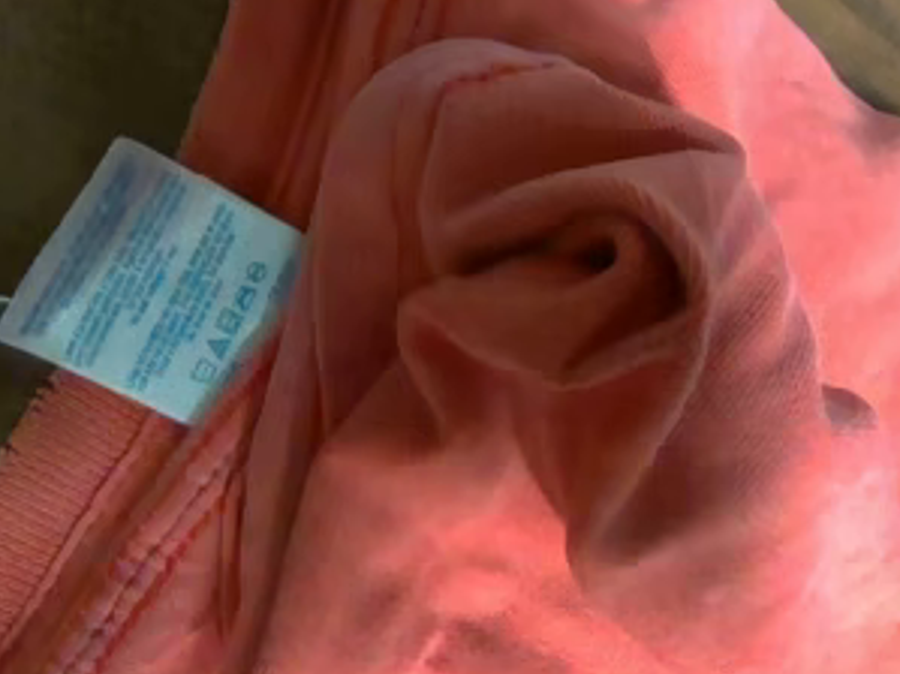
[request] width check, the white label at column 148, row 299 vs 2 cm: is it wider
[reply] yes
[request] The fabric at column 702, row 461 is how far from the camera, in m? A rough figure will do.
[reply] 0.12
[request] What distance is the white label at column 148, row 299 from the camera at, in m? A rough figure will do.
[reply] 0.13
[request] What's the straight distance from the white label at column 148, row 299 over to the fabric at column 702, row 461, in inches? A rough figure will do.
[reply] 3
